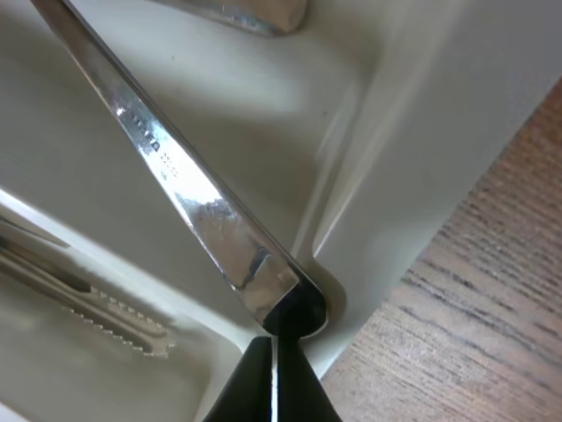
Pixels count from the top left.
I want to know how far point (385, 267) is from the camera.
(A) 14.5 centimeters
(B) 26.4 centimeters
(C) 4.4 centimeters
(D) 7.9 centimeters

D

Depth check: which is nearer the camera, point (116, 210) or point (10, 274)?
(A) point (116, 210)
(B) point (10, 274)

A

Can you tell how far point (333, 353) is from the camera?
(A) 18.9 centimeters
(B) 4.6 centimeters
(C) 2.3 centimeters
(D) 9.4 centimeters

D

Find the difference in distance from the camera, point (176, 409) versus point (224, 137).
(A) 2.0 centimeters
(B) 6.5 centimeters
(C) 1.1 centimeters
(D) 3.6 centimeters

D

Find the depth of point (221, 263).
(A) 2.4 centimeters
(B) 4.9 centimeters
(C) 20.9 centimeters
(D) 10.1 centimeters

D

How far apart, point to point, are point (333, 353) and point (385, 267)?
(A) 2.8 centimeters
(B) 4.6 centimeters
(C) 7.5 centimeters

A

